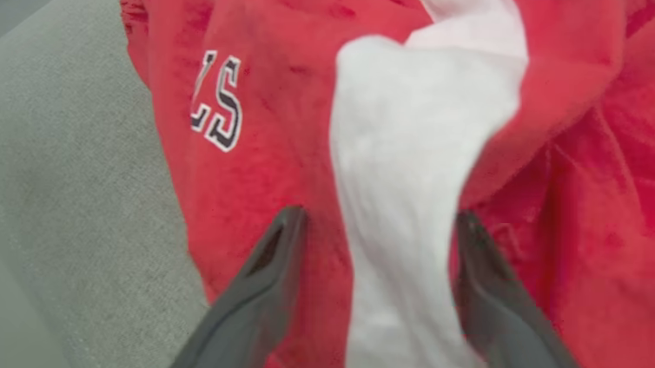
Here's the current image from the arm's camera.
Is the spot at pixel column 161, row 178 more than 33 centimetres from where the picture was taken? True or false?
False.

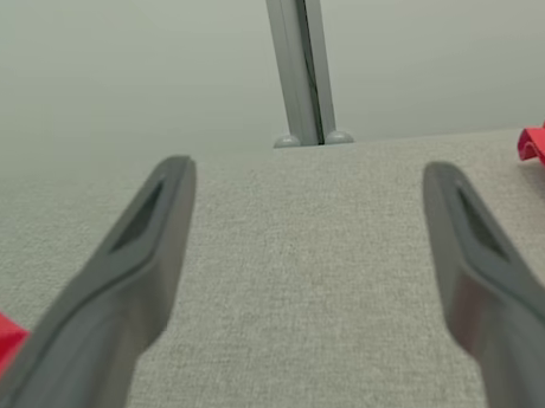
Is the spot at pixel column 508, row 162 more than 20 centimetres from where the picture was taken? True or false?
True.

